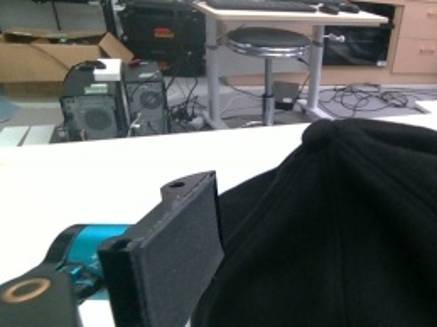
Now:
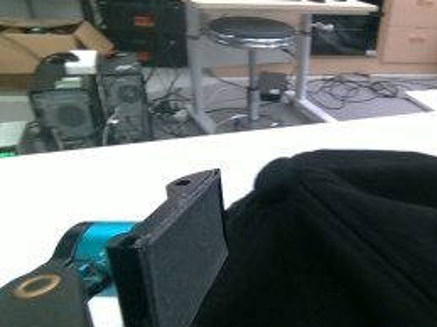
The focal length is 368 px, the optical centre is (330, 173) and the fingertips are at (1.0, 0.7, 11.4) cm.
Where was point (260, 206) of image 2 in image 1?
[308, 152]
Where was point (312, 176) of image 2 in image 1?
[349, 132]
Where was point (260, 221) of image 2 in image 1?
[308, 166]
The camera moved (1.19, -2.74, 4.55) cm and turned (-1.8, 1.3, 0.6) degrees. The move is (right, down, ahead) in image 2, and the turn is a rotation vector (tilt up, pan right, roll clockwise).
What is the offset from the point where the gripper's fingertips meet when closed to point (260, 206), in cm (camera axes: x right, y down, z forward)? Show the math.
Match in image 1: (308, 152)
Lens distortion: small
Without the rotation = (308, 152) rotated by (1.8, -1.3, -0.6) degrees = (299, 141)
Parallax in y = 141 - 206 = -65 px
Pixels from centre = 141 - 173 = -32 px
Depth = (focal length × move down - pixels from centre × move ahead) / parallax = (368 × (-2.74) - (-32) × 4.55) / (-65) = (-1008.32 - (-145.6)) / (-65) = -862.72 / (-65) = 13.3 cm
Right of the camera = (x - centre x) × depth / focal length = (260 - 330) × 13.3 / 368 = -2.5 cm
Down from the camera = (y - centre y) × depth / focal length = (206 - 173) × 13.3 / 368 = 1.2 cm
Offset = (right, down, depth) - fingertips = (-2.5, 1.2, 13.3) - (1.0, 0.7, 11.4) = (-3.5, 0.5, 1.9) cm
Is that point where the fingertips would close? no
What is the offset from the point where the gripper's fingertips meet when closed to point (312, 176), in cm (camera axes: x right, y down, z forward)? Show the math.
Match in image 1: (349, 132)
Lens distortion: small
Without the rotation = (349, 132) rotated by (1.8, -1.3, -0.6) degrees = (340, 120)
Parallax in y = 120 - 176 = -56 px
Pixels from centre = 120 - 173 = -53 px
Depth = (focal length × move down - pixels from centre × move ahead) / parallax = (368 × (-2.74) - (-53) × 4.55) / (-56) = (-1008.32 - (-241.15)) / (-56) = -767.17 / (-56) = 13.7 cm
Right of the camera = (x - centre x) × depth / focal length = (312 - 330) × 13.7 / 368 = -0.7 cm
Down from the camera = (y - centre y) × depth / focal length = (176 - 173) × 13.7 / 368 = 0.1 cm
Offset = (right, down, depth) - fingertips = (-0.7, 0.1, 13.7) - (1.0, 0.7, 11.4) = (-1.7, -0.6, 2.3) cm
Is that point where the fingertips would close? no
